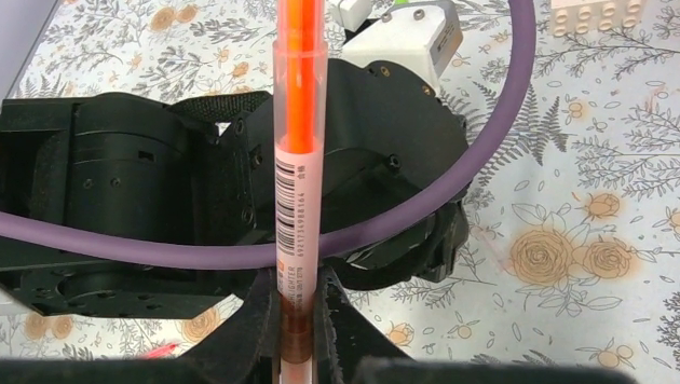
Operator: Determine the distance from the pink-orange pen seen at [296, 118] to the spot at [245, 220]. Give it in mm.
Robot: Somewhere around 82 millimeters.
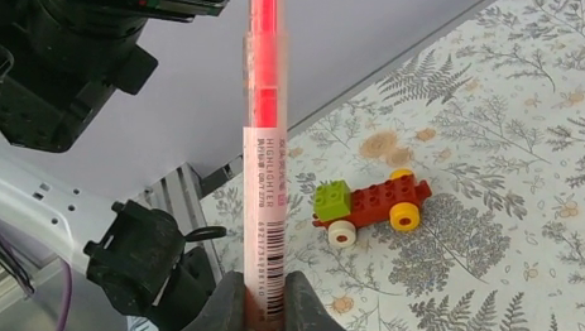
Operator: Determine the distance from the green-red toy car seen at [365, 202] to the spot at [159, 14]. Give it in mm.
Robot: Somewhere around 360 millimeters.
